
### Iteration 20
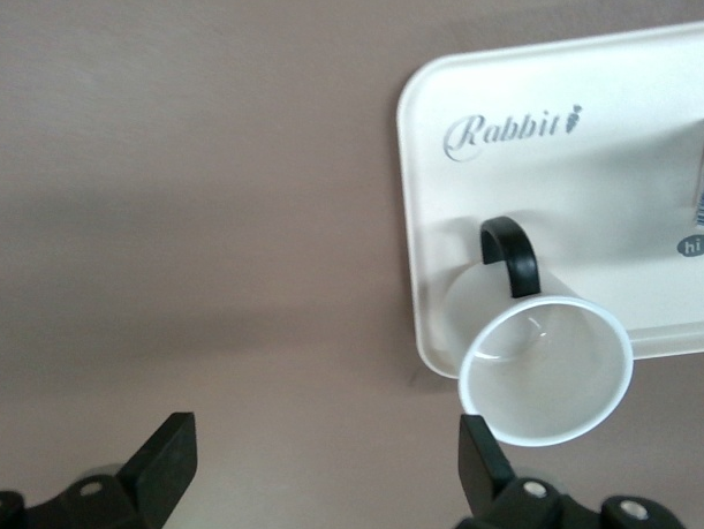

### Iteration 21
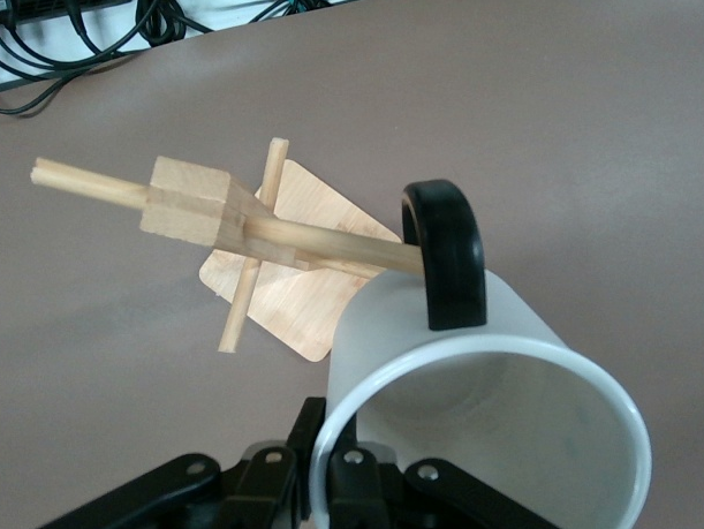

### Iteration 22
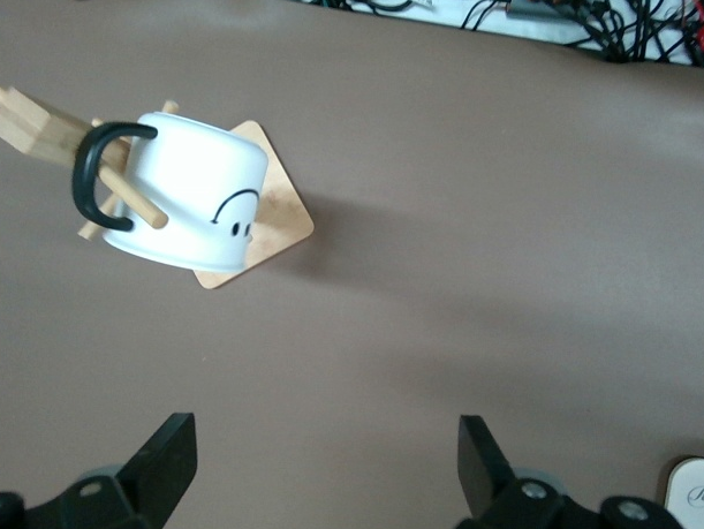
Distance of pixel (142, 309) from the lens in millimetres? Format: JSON {"answer_mm": 572}
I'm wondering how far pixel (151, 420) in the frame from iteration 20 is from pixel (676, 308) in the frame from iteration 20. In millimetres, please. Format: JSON {"answer_mm": 412}
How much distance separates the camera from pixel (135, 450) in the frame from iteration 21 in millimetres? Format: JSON {"answer_mm": 470}
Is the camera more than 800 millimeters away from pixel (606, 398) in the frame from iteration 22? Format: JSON {"answer": false}
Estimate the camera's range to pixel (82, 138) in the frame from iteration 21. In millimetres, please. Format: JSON {"answer_mm": 485}
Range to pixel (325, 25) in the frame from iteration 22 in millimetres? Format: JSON {"answer_mm": 557}
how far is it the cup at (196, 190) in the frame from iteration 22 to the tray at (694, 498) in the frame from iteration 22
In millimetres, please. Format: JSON {"answer_mm": 655}
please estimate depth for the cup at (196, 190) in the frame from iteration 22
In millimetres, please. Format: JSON {"answer_mm": 277}
